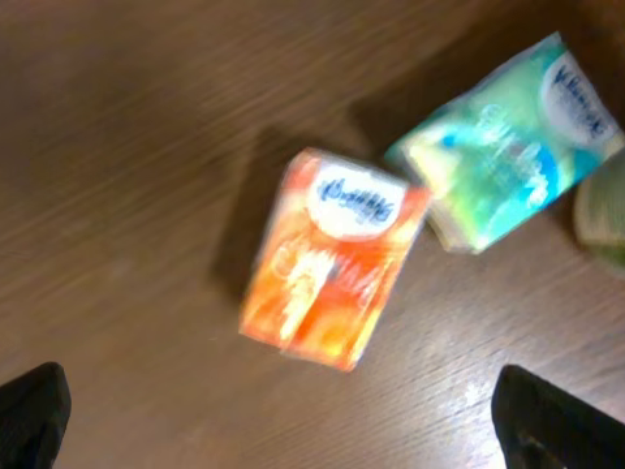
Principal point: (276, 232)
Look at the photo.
1. Report the 3D vector pointing from the gripper's fingertips to the mint-green soft packet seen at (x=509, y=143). Axes: x right, y up, z backward. Units: cm.
(8.7, 6.8, -6.1)
2. With x right, y up, z backward as the camera axes, give the position of the orange pack relative to the gripper's fingertips in cm.
(2.6, 3.8, -6.5)
